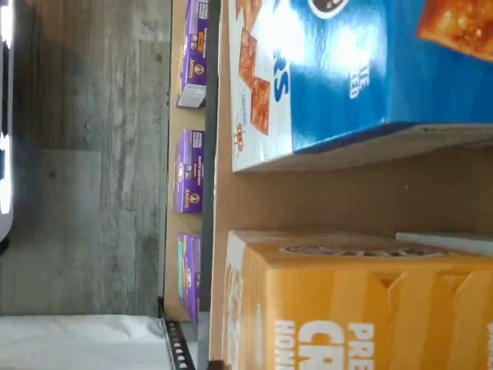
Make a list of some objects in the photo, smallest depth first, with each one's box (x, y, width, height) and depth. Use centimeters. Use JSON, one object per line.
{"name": "blue cracker box", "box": [228, 0, 265, 170], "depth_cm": 16.9}
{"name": "purple box", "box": [173, 130, 31, 83], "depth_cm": 76.8}
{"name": "purple box", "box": [177, 0, 31, 108], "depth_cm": 78.0}
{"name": "purple box", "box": [178, 233, 23, 90], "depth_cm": 79.0}

